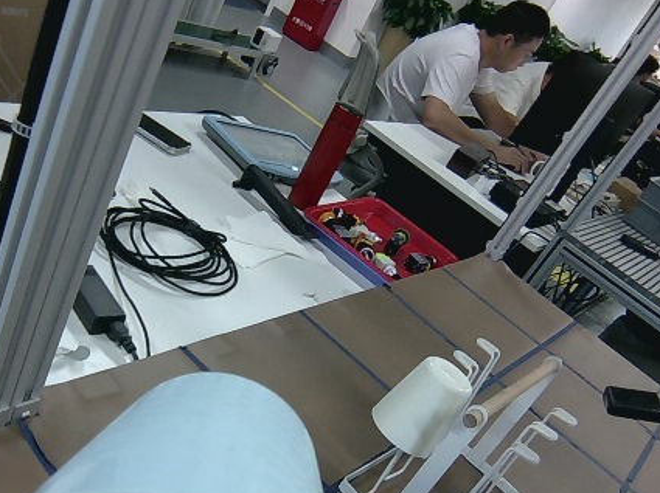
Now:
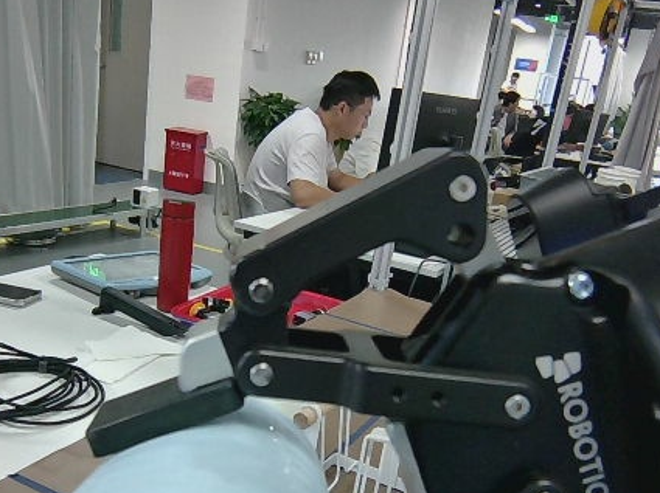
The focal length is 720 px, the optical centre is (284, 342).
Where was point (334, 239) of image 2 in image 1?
moved
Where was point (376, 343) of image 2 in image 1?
moved
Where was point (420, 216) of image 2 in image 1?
moved
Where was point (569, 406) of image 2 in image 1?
out of view
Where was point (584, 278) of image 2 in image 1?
out of view
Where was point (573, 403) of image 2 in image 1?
out of view
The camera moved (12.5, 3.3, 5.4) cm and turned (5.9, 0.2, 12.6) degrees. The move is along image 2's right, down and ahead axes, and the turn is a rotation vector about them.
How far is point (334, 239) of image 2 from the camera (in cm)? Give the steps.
Same point in image 1: it moved, so can't triangulate
Depth by eye: about 15.4 cm
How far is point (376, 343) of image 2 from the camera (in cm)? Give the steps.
Same point in image 1: it moved, so can't triangulate
Depth by eye: about 17.8 cm
